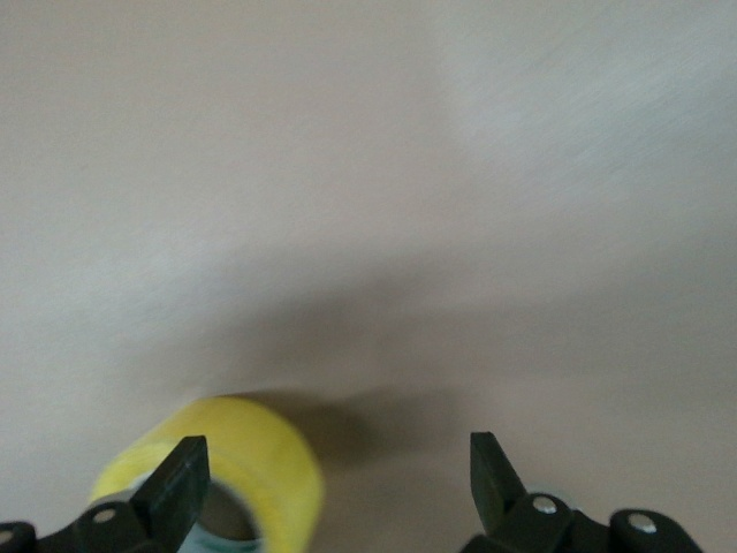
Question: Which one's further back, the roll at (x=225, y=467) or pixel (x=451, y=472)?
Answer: Pixel (x=451, y=472).

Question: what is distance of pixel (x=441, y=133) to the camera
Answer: 21.6 cm.

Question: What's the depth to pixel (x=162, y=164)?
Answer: 23.8 cm.

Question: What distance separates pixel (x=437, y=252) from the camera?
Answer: 22.4 cm.

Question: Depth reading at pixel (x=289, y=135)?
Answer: 22.6 cm.

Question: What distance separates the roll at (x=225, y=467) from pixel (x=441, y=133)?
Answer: 18.9 cm.

